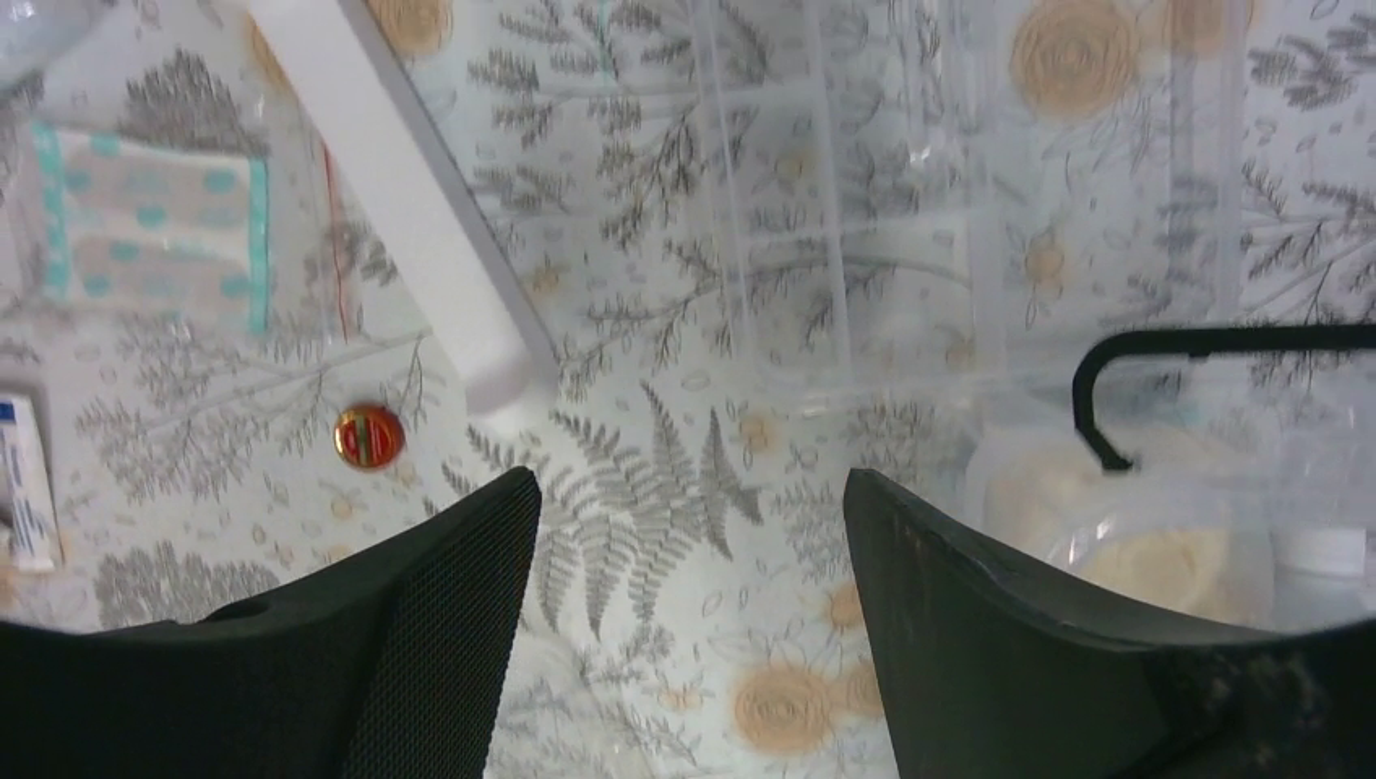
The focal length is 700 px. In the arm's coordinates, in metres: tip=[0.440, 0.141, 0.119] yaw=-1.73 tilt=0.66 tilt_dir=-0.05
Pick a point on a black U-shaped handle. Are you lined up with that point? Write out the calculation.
Black U-shaped handle: pixel (1191, 341)
Going straight down, the gripper lands at: (721, 379)
Gap right in the picture ≈ 0.124 m
Gap up in the picture ≈ 0.024 m
Picture right, in the arm's axes = (cos(yaw), sin(yaw)) = (cos(-1.73), sin(-1.73)) = (-0.159, -0.987)
Picture up, in the arm's axes = (-sin(yaw), cos(yaw)) = (0.987, -0.159)
Move = gap right · picture right + gap up · picture up = 0.124 · (-0.159, -0.987) + 0.024 · (0.987, -0.159) = (0.004, -0.126) m
Target = tip + move = (0.440, 0.141) + (0.004, -0.126) = (0.444, 0.015) m
Length of the move = √(0.004² + (-0.126)²) = 0.126 m
Lined up (within 0.02 m)? 0.126 ≥ 0.02, so no
